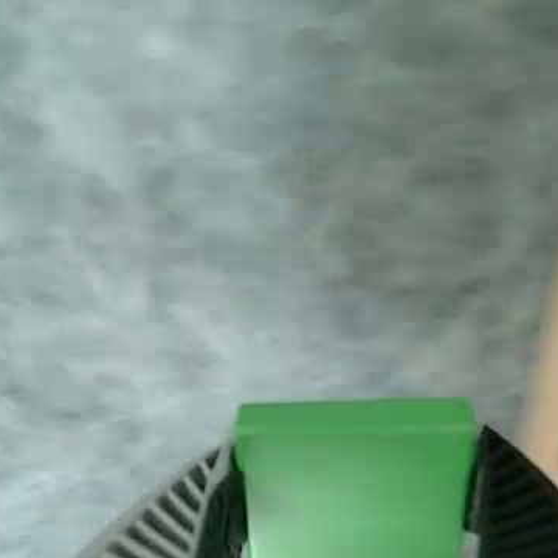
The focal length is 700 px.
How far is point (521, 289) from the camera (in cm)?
15.8
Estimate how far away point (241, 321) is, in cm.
15.9
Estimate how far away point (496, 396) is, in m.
0.172
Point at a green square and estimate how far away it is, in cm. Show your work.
Pixel: (357, 484)
Edges: (246, 499), (465, 493)
Apparent size = sqrt((465 - 246)^2 + (499 - 493)^2) = 219 px
Actual size: about 3.6 cm
Distance = focal length * actual size / apparent size = 700 * 3.6 / 219 = 11.5 cm
